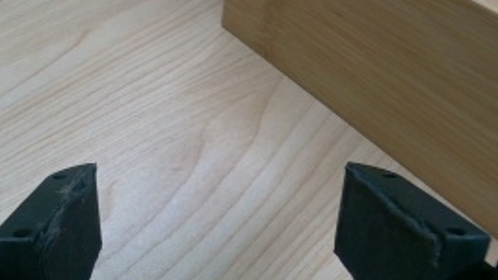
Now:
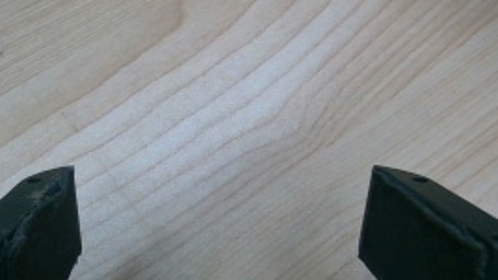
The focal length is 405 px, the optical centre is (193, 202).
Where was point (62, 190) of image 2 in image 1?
on the gripper
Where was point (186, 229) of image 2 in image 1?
out of view
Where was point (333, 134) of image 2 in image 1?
out of view
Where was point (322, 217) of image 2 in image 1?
out of view
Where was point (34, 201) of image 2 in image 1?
on the gripper
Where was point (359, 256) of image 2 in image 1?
on the gripper
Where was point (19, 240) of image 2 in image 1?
on the gripper
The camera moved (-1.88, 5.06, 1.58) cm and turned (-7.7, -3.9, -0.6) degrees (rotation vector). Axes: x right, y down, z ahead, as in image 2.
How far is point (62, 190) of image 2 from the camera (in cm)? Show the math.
Match in image 1: it moves with the camera, so can't triangulate
Depth by eye: about 9.0 cm
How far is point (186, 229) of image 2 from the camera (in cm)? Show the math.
Match in image 1: out of view, so can't triangulate
Depth by eye: about 12.1 cm
